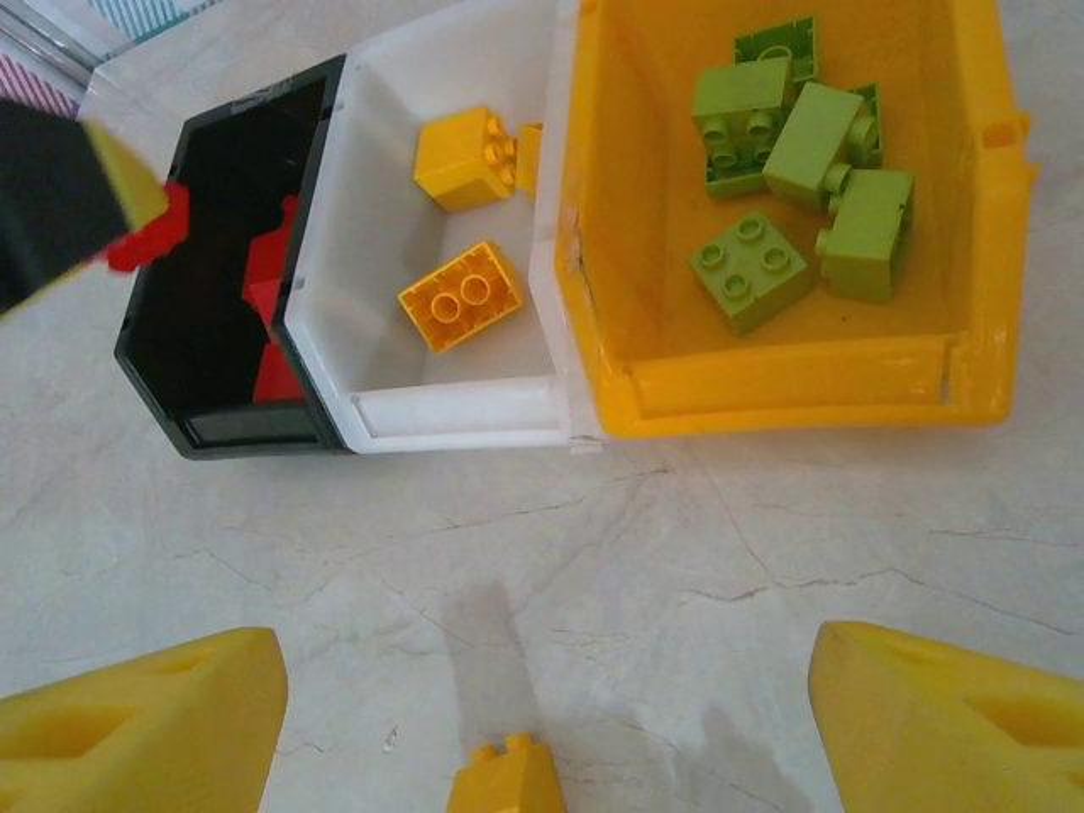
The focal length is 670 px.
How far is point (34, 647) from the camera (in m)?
0.414
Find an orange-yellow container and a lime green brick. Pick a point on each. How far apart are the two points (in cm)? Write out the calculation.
Orange-yellow container: pixel (927, 359), depth ≈ 18.3 cm
Lime green brick: pixel (751, 266), depth ≈ 23.7 cm
Gap across the image ≈ 4.9 cm
Depth gap = 23.7 - 18.3 = 5.4 cm
Straight-line distance = sqrt(gap across the image^2 + depth gap^2) = sqrt(4.9^2 + 5.4^2) = 7.3 cm
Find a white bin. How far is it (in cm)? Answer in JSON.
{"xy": [510, 388], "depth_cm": 24.5}
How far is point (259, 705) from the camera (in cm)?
8.6
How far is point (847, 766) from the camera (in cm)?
8.4
